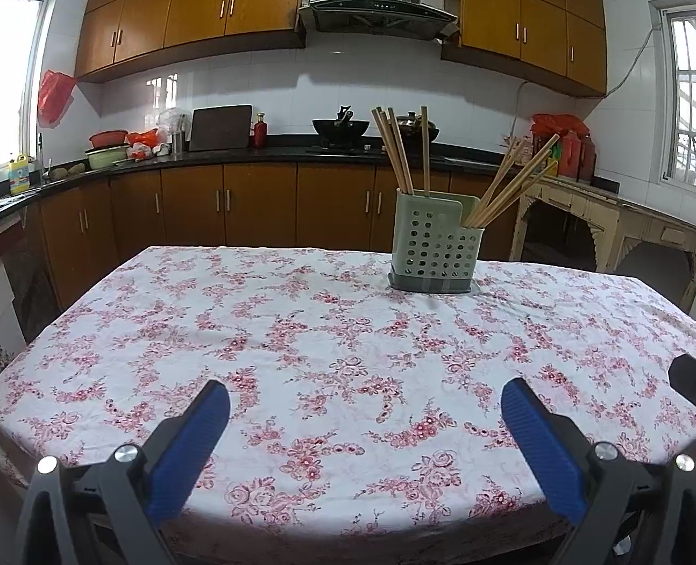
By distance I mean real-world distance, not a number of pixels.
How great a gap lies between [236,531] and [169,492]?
149mm

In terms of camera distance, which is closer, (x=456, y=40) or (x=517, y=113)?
(x=456, y=40)

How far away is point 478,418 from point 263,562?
0.707 ft

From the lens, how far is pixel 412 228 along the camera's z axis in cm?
44.7

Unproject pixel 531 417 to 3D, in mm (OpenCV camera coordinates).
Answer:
(57, 42, 85)

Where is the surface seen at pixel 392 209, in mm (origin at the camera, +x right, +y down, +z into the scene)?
(220, -363, 1598)

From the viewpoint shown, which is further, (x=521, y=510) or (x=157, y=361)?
(x=157, y=361)

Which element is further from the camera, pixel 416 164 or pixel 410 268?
pixel 416 164

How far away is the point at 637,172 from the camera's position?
1.30m

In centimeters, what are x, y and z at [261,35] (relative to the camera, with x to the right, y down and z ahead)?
(-50.3, -137.2, 141.0)

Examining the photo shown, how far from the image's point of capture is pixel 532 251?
1401 millimetres

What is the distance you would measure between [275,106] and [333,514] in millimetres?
2161

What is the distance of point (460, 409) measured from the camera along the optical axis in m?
0.27

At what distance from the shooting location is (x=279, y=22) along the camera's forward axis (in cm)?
133.9

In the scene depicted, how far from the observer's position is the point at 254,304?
0.42 meters

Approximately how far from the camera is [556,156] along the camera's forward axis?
1.79m

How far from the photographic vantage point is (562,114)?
5.991 feet

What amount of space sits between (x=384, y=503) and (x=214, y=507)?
11.4 centimetres

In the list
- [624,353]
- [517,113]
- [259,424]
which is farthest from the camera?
[517,113]

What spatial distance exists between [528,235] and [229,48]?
82.39 inches

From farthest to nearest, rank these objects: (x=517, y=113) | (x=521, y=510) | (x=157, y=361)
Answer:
(x=517, y=113) > (x=157, y=361) > (x=521, y=510)

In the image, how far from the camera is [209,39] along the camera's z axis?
136.2 cm

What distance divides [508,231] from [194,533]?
182.6 centimetres
